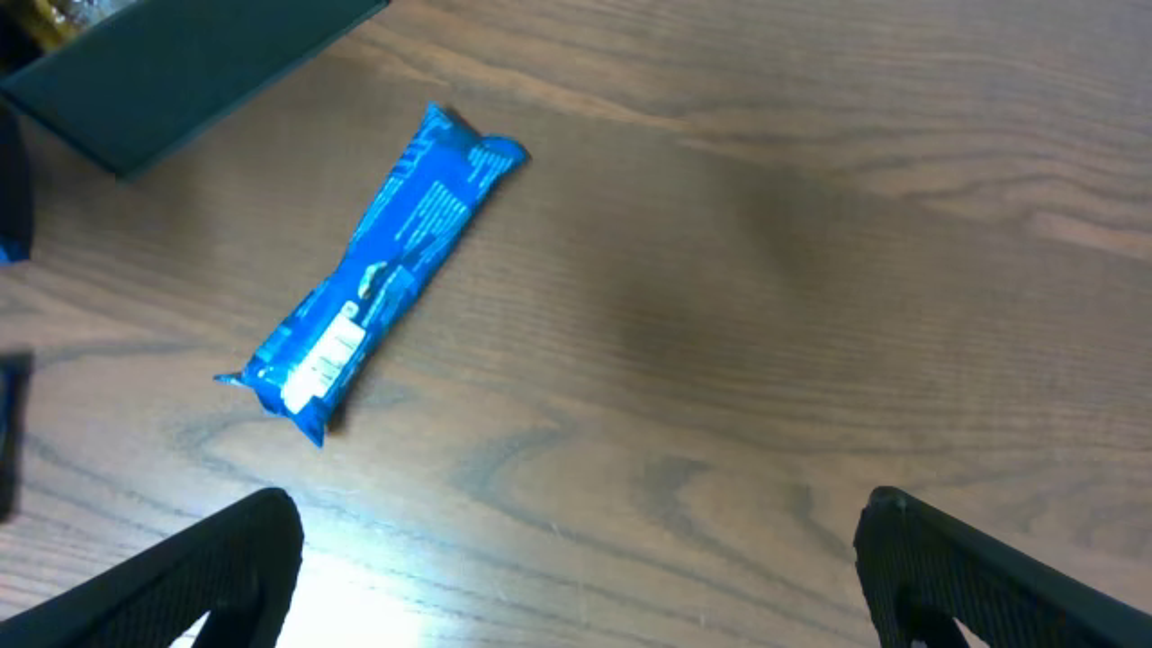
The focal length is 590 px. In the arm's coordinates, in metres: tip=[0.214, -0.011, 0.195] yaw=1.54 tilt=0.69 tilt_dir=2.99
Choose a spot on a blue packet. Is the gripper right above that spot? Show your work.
Blue packet: pixel (301, 368)
Spot straight below the gripper: (532, 494)
Offset right in the picture: about -0.107 m
Offset up in the picture: about 0.057 m
Picture right, in the arm's axes = (cos(yaw), sin(yaw)) = (cos(1.54), sin(1.54)) = (0.031, 1.000)
Picture up, in the arm's axes = (-sin(yaw), cos(yaw)) = (-1.000, 0.031)
Move = offset right * picture right + offset up * picture up = -0.107 * (0.031, 1.000) + 0.057 * (-1.000, 0.031) = (-0.060, -0.105) m
Target = tip + move = (0.214, -0.011) + (-0.060, -0.105) = (0.154, -0.116) m
Distance to move = sqrt((-0.060)^2 + (-0.105)^2) = 0.121 m
Lined up (within 0.02 m)? 0.121 >= 0.02, so no
